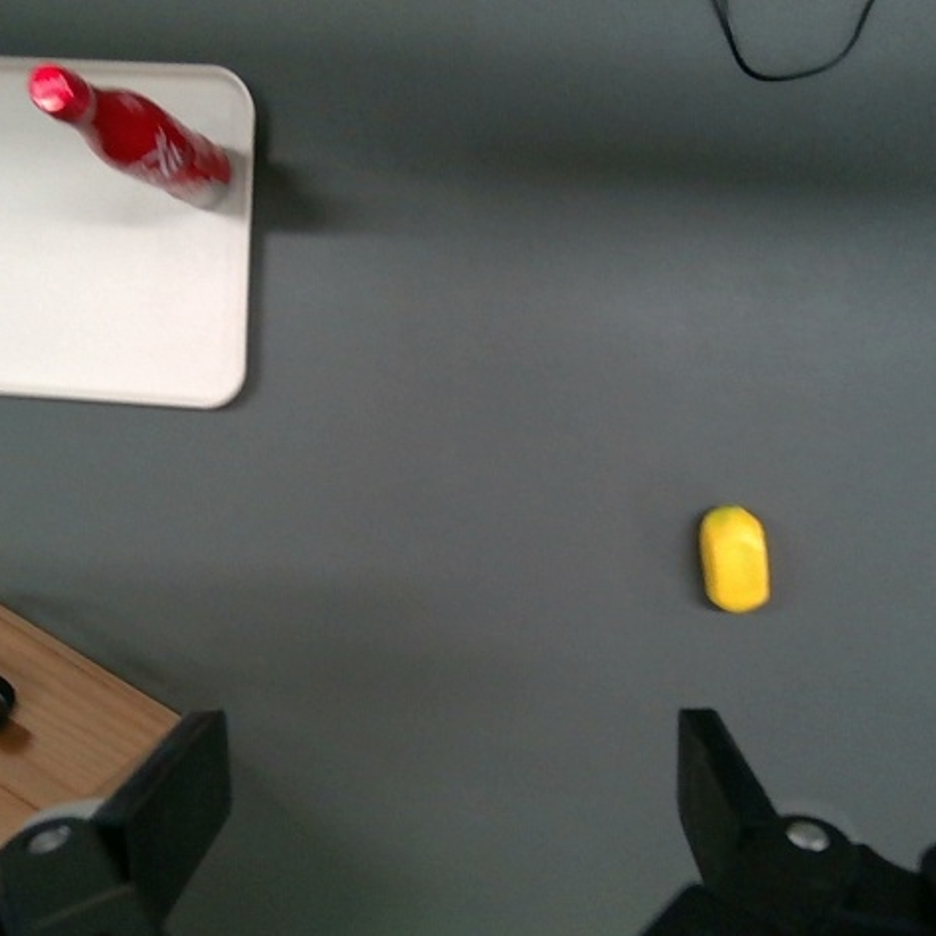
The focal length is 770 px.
- The coke bottle width? Measure in cm. No need to be exact.
- 5cm.
- which one is more distant the coke bottle or the cream-pink tray
- The cream-pink tray.
